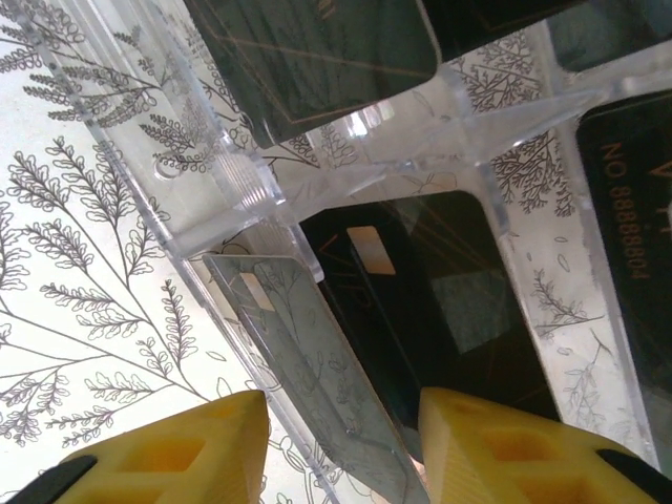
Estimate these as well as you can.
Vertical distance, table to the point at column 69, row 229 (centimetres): 0
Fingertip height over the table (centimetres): 4
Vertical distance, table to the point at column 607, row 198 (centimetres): 7
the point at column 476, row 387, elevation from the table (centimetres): 6
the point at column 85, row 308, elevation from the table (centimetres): 0
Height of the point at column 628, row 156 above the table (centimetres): 7
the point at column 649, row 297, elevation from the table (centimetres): 7
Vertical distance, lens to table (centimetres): 12
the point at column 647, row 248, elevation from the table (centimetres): 7
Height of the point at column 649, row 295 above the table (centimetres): 7
